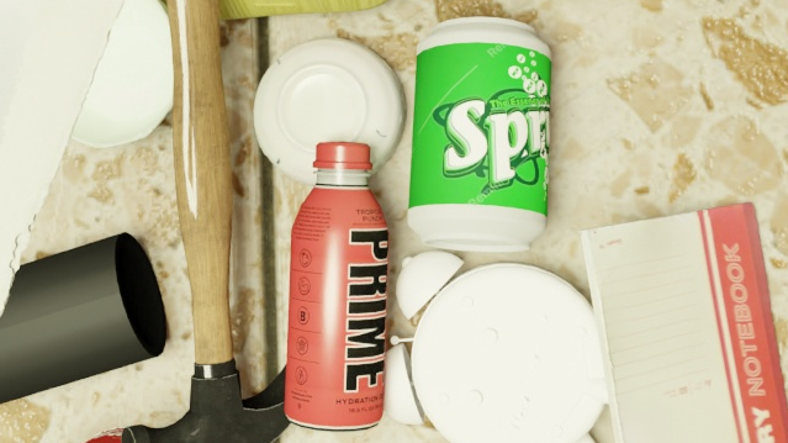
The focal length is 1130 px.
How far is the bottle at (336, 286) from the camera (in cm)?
71.4
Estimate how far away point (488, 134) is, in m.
0.681
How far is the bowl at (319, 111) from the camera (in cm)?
76.6
